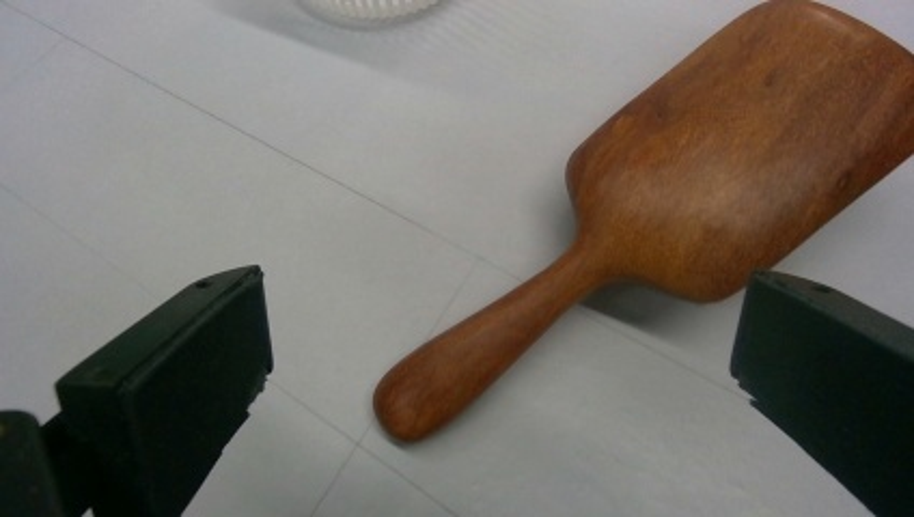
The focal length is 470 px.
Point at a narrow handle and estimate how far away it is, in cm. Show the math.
Position in the image: (436, 382)
Edge pixels: (380, 423), (589, 267)
Apparent span = √((589 - 380)² + (423 - 267)²) = 261 px
True span ≈ 9.8 cm
Distance from the camera = focal length × true span / apparent span = 470 × 9.8 / 261 = 17.6 cm
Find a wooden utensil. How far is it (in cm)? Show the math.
Position in the image: (770, 128)
Edge pixels: (388, 432), (884, 38)
Apparent span = √((884 - 388)² + (432 - 38)²) = 633 px
True span ≈ 22.9 cm
Distance from the camera = focal length × true span / apparent span = 470 × 22.9 / 633 = 17.0 cm
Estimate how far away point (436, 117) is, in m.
0.244
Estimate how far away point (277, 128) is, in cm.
25.1
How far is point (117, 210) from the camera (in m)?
0.239
